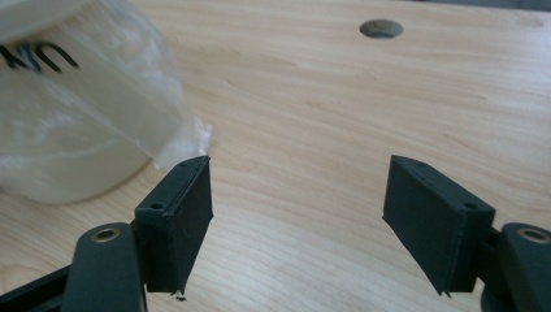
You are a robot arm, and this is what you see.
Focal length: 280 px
farther from viewpoint the cup at (x=72, y=122) vs the disc at (x=380, y=27) ... The disc.
the point at (x=311, y=124) range from camera ... 24.0 centimetres.
the point at (x=524, y=56) depth estimate ... 26.3 centimetres.
depth reading for the point at (x=382, y=233) ... 17.4 centimetres.
